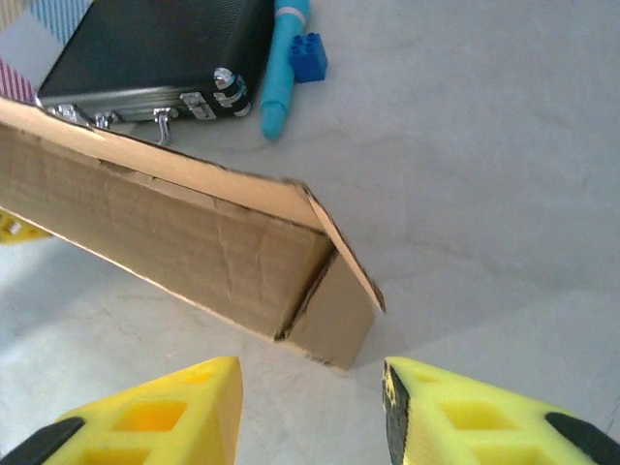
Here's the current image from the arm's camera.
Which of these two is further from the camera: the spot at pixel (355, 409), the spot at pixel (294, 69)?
spot at pixel (294, 69)

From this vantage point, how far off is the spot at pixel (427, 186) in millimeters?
338

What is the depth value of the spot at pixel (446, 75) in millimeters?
388

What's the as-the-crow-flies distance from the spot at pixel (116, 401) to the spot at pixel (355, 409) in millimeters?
239

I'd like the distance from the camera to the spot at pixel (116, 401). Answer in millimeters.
70

